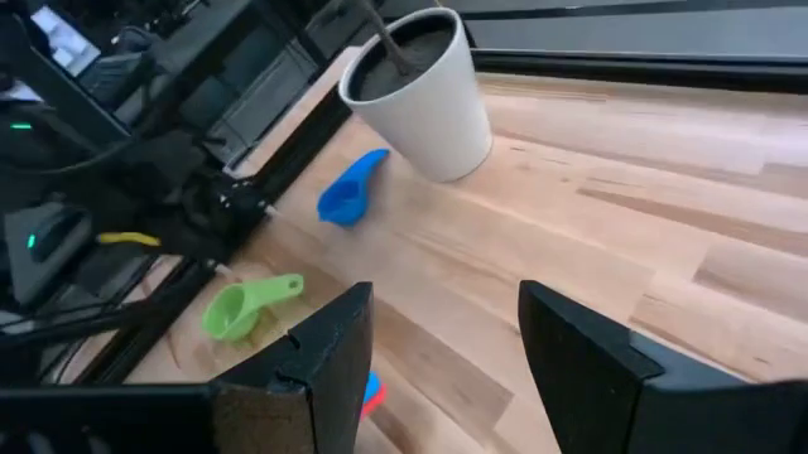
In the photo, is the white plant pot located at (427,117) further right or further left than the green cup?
right
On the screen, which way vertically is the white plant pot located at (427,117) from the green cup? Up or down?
up
